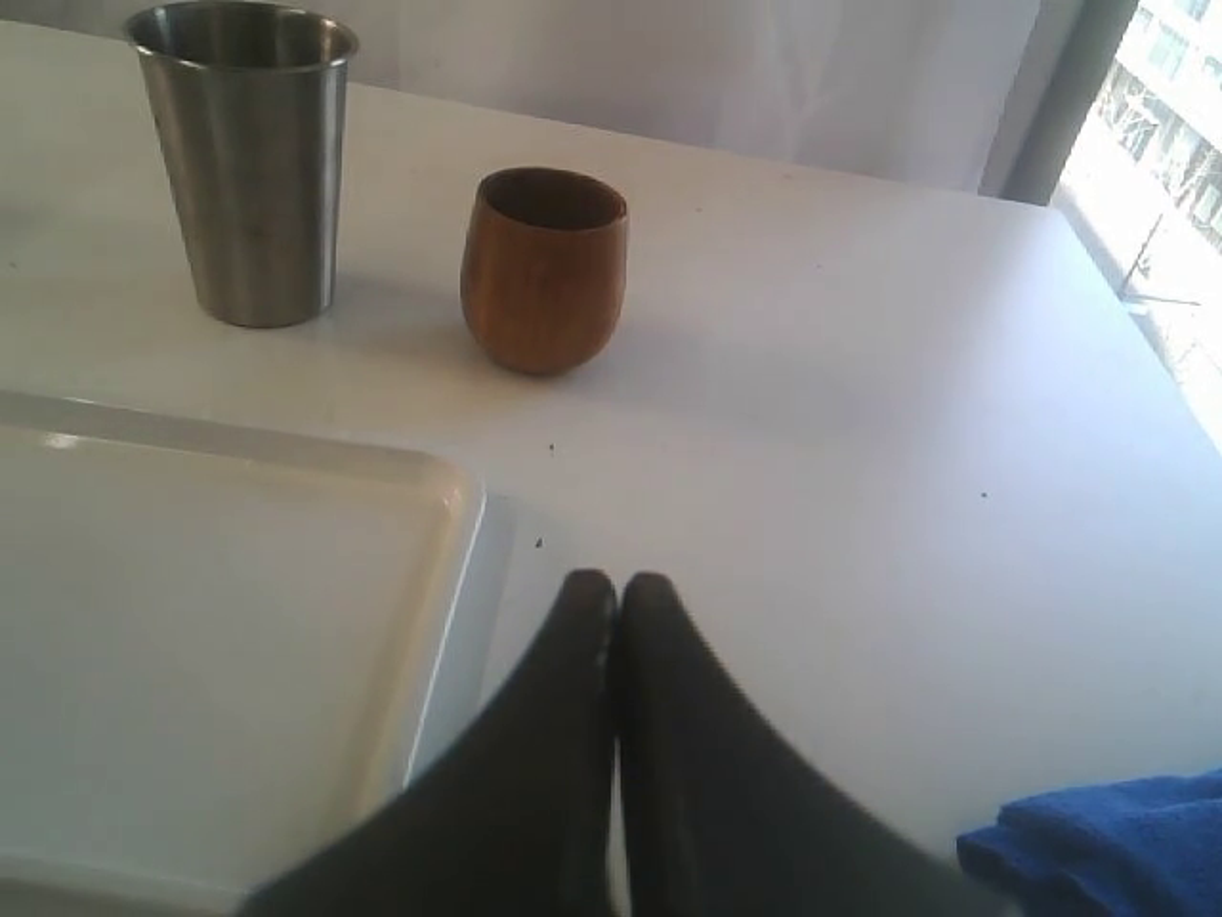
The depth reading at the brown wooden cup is 39.3 centimeters.
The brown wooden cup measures 7.1 centimeters across.
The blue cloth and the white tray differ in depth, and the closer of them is the blue cloth.
